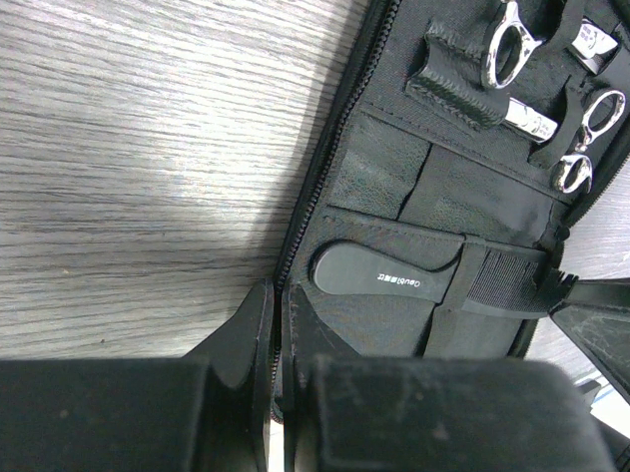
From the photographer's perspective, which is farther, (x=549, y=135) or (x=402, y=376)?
(x=549, y=135)

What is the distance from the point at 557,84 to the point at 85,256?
0.21m

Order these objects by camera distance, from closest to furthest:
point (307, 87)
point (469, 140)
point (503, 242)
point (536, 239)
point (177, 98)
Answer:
point (177, 98) < point (307, 87) < point (469, 140) < point (503, 242) < point (536, 239)

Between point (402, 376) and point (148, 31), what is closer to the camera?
point (402, 376)

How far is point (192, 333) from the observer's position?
0.461 feet

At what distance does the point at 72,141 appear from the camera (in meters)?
0.10

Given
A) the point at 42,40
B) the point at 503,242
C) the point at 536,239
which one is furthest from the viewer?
the point at 536,239

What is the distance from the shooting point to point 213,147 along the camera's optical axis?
12.0 centimetres

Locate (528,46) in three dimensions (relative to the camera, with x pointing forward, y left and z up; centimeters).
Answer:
(17.0, -8.1, 7.2)

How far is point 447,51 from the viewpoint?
0.15m

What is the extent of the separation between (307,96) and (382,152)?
0.04m

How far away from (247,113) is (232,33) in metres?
0.02

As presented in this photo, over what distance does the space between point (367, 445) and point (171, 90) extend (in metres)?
0.10

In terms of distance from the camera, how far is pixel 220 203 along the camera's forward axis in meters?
0.13

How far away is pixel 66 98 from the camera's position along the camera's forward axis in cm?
9.3

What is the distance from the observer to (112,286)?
0.12 meters

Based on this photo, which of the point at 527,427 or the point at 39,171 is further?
the point at 39,171

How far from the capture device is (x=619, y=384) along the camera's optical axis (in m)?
0.24

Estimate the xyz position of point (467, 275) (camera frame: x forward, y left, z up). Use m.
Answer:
(0.218, -0.075, -0.020)

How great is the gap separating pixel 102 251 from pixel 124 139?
31mm

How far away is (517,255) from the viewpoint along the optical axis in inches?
9.58

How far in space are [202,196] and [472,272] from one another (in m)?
0.15

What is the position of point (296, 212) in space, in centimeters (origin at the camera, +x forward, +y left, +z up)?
(14.5, 0.7, 0.8)
